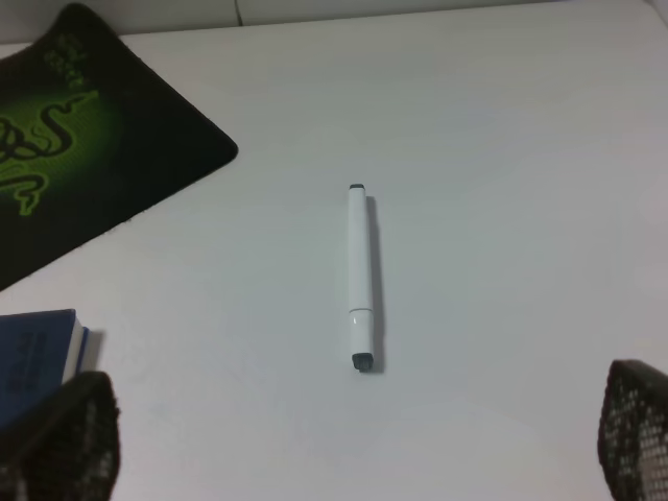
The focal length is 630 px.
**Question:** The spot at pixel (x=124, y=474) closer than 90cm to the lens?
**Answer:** yes

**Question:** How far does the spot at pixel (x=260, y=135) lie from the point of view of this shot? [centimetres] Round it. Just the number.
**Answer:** 56

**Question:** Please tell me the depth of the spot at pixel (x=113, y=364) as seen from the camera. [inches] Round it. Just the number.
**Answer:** 17

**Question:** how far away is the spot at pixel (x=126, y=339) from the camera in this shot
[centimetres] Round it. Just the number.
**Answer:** 43

